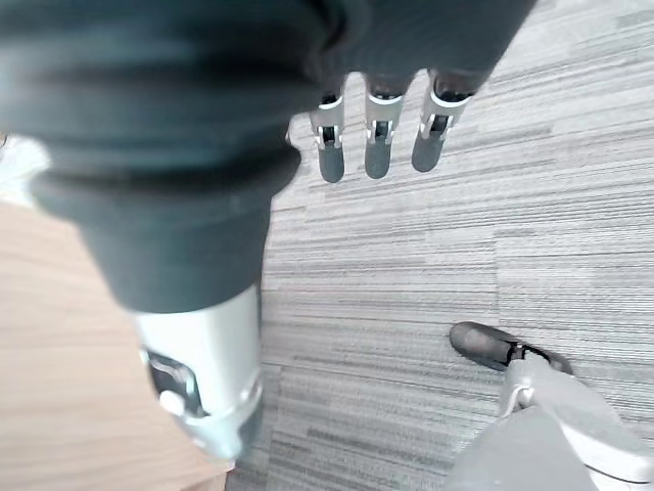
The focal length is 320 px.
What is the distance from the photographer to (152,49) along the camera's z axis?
0.041 metres

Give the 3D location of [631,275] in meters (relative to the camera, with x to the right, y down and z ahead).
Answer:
(0.461, 0.021, 0.463)

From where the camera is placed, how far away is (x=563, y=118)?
21.60 inches

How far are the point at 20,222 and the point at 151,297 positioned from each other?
16.54 inches

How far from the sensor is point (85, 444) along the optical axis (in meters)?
0.426

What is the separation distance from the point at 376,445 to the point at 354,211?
445 millimetres

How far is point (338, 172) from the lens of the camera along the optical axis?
18.8 centimetres

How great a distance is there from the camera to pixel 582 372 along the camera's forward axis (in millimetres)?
460

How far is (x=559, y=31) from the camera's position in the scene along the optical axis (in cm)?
58.7

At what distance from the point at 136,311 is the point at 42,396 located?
0.447m

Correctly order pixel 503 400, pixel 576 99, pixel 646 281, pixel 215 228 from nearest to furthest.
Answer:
pixel 215 228 < pixel 503 400 < pixel 646 281 < pixel 576 99

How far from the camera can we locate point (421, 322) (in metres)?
0.574

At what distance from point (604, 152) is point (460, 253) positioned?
10.37 inches

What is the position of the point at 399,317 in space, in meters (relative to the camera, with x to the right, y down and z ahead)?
(0.161, 0.104, 0.593)

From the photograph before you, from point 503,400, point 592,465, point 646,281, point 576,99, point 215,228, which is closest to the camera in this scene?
point 215,228

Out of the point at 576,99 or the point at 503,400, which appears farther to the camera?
the point at 576,99

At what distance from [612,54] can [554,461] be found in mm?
697

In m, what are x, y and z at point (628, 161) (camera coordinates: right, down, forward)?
(0.488, -0.154, 0.492)

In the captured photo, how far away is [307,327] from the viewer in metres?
0.671

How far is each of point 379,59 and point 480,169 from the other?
0.609 m

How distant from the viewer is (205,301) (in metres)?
0.068

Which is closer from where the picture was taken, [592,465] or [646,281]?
[592,465]
